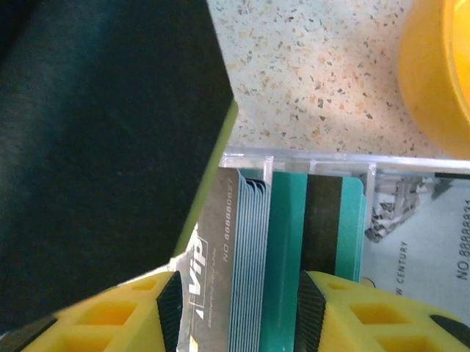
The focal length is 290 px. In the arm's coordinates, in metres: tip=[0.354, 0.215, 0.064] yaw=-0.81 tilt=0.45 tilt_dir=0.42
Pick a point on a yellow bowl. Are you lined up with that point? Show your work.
Yellow bowl: at (435, 44)
Going straight down, the gripper lands at: (240, 285)
Error right in the image: about 0.076 m
Error up in the image: about 0.083 m
Image right, in the arm's axes = (cos(yaw), sin(yaw)) = (cos(-0.81), sin(-0.81)) = (0.689, -0.724)
Image up, in the arm's axes = (-sin(yaw), cos(yaw)) = (0.724, 0.689)
Move = error right * image right + error up * image up = 0.076 * (0.689, -0.724) + 0.083 * (0.724, 0.689) = (0.112, 0.002) m
New position = tip + move = (0.354, 0.215) + (0.112, 0.002) = (0.466, 0.217) m
Length of the move = sqrt(0.112^2 + 0.002^2) = 0.112 m
Lined up (within 0.02 m)? 0.112 >= 0.02, so no
